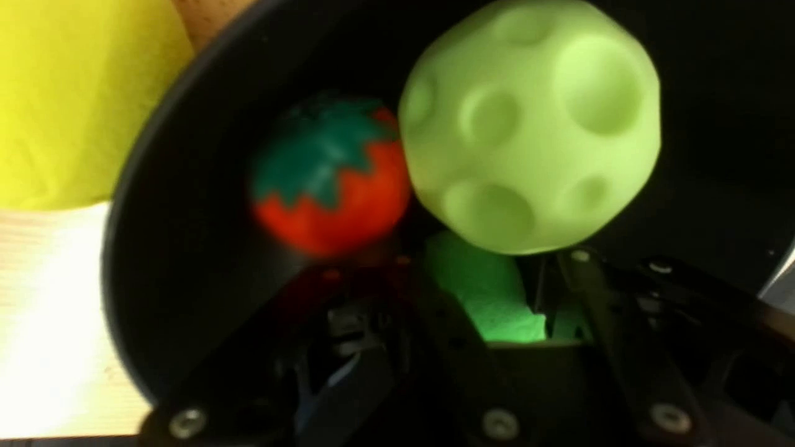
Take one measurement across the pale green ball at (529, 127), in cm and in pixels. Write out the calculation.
True span ≈ 6.0 cm
Endpoints: (400, 130), (661, 124)
Span in the image = √((661 − 400)² + (130 − 124)²) = 261 px
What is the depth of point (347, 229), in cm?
12.0
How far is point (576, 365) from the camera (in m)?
0.088
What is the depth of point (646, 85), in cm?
9.7
